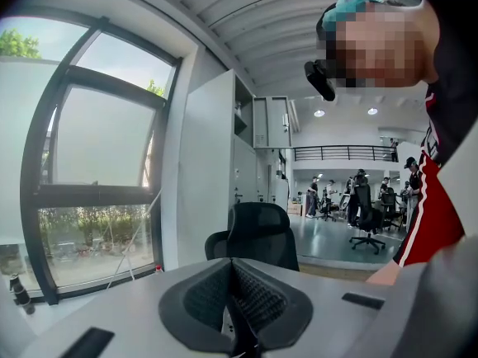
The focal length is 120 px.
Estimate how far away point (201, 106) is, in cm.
68.3
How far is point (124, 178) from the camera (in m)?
0.829
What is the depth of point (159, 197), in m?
0.947
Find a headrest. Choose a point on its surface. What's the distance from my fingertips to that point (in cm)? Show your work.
Where the fingertips would meet: pixel (240, 255), depth ~ 11.0 cm
Headrest: pixel (250, 220), depth ~ 55.1 cm
Ahead = object depth - fingertip depth = 55.1 - 11.0 = 44.1 cm
Right of the fingertips ~ 7.6 cm
Down from the fingertips ~ 4.9 cm
Total distance = sqrt(ahead**2 + right**2 + down**2) = sqrt(44.1**2 + 7.6**2 + 4.9**2) = 45.0 cm
